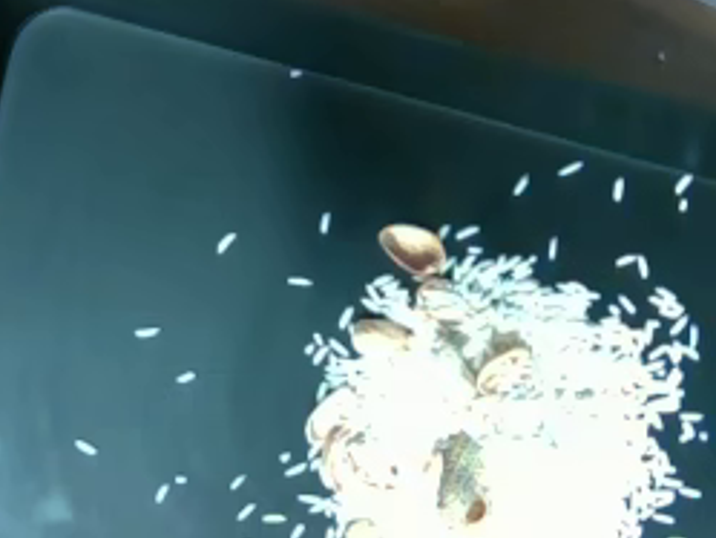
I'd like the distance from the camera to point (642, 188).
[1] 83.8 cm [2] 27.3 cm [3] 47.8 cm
[2]
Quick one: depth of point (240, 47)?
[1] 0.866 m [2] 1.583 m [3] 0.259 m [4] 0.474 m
[3]
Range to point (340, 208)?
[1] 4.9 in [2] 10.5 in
[2]
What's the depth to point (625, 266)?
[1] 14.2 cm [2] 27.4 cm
[2]
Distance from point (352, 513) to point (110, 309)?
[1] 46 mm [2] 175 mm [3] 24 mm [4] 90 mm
[4]
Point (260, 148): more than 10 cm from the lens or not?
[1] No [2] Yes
[2]
